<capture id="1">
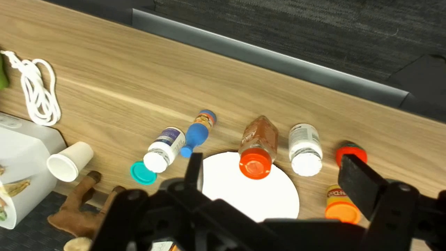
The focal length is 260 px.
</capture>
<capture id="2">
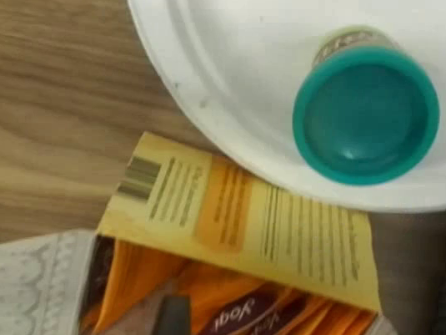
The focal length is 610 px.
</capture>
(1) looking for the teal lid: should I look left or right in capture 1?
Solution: left
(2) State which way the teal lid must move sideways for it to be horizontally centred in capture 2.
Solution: left
